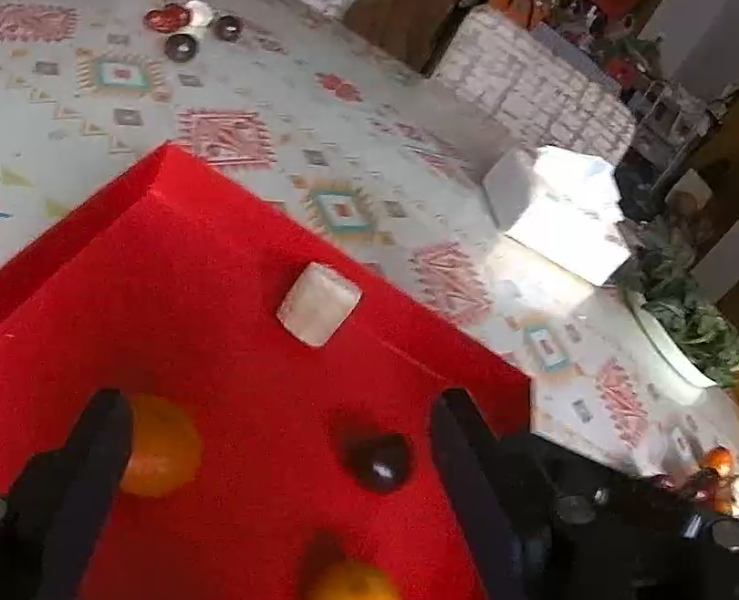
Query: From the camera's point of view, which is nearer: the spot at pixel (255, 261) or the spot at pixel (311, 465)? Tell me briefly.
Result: The spot at pixel (311, 465), it seems.
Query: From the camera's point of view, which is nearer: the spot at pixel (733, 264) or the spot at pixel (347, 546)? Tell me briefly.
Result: The spot at pixel (347, 546), it seems.
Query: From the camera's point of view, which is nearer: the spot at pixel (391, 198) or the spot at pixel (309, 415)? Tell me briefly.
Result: The spot at pixel (309, 415), it seems.
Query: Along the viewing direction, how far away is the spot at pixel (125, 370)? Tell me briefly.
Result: The depth is 7.8 inches.
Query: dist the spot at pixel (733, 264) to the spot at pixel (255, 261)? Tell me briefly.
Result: About 126.9 inches.
